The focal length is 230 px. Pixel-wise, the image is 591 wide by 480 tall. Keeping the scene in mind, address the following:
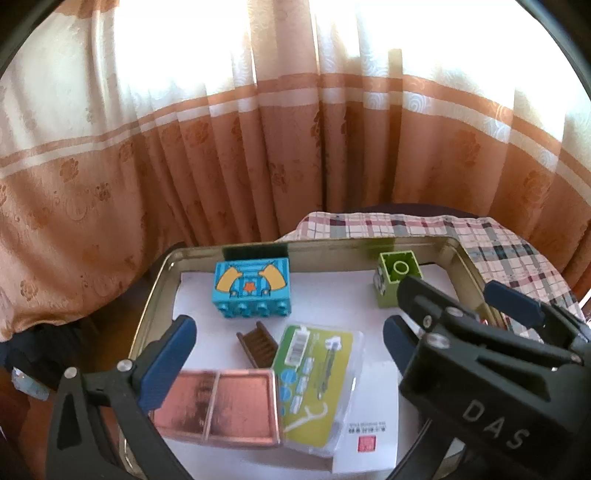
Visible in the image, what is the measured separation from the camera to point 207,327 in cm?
18.0

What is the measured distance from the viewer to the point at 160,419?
0.262 ft

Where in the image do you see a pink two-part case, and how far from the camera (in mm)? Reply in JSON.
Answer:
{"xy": [218, 406], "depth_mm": 88}

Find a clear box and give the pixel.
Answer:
[321,384]

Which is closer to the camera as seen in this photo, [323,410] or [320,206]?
[323,410]

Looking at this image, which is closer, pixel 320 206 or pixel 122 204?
pixel 320 206

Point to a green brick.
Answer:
[397, 279]

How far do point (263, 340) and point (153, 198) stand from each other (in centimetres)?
99.9

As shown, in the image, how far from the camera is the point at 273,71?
0.34 m

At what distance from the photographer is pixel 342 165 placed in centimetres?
45.4

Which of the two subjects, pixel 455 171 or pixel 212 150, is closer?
pixel 455 171

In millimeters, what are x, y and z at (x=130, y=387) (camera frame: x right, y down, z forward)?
(-52, 44, 50)

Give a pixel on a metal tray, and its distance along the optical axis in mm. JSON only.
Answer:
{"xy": [159, 292], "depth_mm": 168}

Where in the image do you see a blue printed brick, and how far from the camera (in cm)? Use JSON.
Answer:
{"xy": [251, 288], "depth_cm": 17.3}

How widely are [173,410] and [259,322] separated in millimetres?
97

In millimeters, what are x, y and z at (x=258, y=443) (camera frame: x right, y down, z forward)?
(-14, 86, 74)

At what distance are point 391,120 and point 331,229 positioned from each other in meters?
0.26

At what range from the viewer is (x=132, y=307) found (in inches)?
35.88

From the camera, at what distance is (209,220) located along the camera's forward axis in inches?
31.60

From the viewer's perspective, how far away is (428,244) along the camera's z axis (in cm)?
19.2

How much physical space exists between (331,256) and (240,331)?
10.4 cm

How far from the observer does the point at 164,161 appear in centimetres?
76.8
